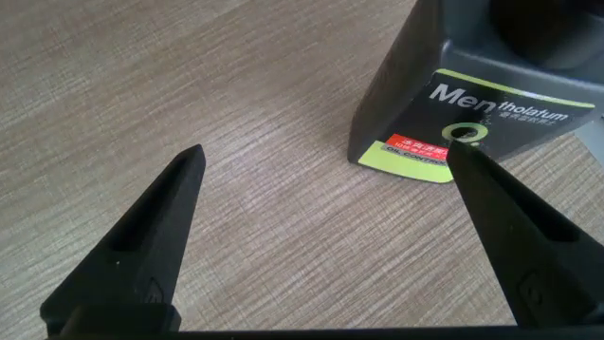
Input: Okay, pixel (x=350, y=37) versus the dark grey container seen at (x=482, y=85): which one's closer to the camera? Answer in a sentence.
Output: That would be the dark grey container seen at (x=482, y=85).
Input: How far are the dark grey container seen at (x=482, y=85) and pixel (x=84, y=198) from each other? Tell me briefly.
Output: Close to 20.1 centimetres.
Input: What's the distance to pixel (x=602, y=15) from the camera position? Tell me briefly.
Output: 7.4 centimetres from the camera.
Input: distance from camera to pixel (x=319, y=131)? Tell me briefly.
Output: Depth: 19.4 centimetres.
